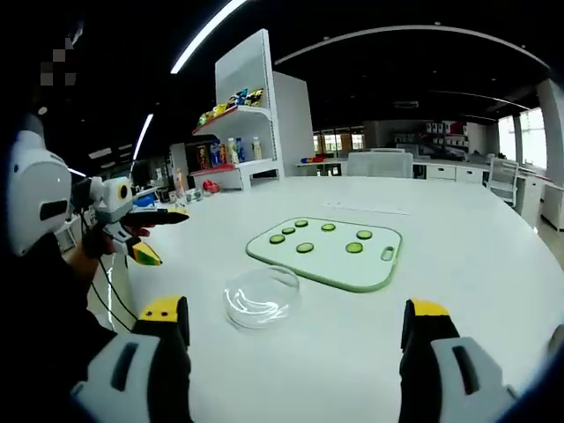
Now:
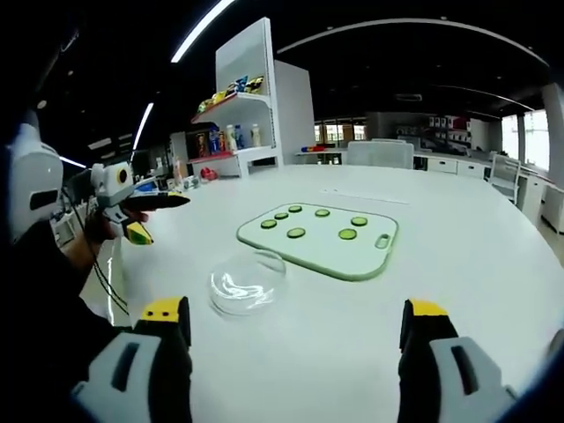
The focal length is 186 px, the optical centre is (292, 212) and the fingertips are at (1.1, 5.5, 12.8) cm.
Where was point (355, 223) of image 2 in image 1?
[361, 236]
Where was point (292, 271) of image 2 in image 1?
[304, 286]
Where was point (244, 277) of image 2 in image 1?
[257, 292]
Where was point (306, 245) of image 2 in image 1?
[315, 259]
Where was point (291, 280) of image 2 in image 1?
[304, 295]
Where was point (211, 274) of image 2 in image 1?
[226, 290]
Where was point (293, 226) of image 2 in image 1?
[301, 240]
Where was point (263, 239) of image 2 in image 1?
[273, 254]
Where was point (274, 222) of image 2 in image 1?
[282, 237]
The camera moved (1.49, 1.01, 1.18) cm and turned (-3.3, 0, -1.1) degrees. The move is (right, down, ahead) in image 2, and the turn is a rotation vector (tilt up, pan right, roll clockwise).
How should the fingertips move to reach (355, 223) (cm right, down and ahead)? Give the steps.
Same point in image 1: (361, 236)
Lens distortion: small
Without the rotation = (361, 236) rotated by (3.3, 0, 1.1) degrees = (360, 226)
Shift in x = 360 − 355 = 5 px, too small to triangulate
Depth by eye ≈ 33.9 cm
Right of the camera ≈ 11.9 cm
Down from the camera ≈ 2.1 cm
Offset = (right, down, depth) − fingertips = (11.9, 2.1, 33.9) − (1.1, 5.5, 12.8) = (10.8, -3.4, 21.1) cm
Would closing now pinch that exact spot? no
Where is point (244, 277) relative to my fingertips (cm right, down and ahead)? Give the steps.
Same point in image 1: (257, 292)
Lens distortion: too large to triangulate
Depth by eye ≈ 24.2 cm
Right of the camera ≈ -6.8 cm
Down from the camera ≈ 9.0 cm
Offset = (right, down, depth) − fingertips = (-6.8, 9.0, 24.2) − (1.1, 5.5, 12.8) = (-7.9, 3.5, 11.4) cm
Would closing now pinch that exact spot? no
